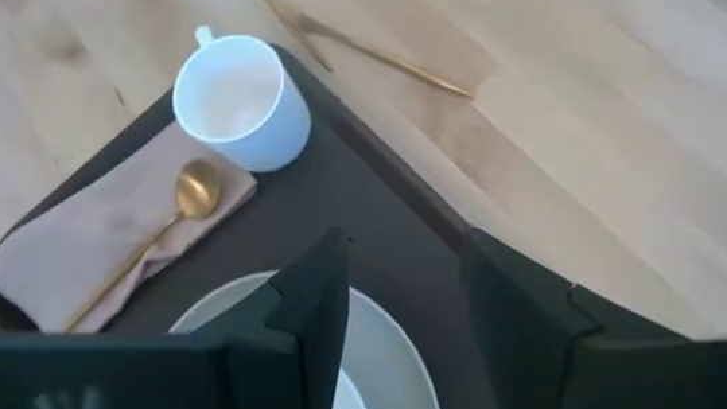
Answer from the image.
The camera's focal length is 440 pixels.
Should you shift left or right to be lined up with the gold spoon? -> left
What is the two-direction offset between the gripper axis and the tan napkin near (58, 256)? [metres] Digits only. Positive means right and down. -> -0.281, 0.137
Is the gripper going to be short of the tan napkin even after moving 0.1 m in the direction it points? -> yes
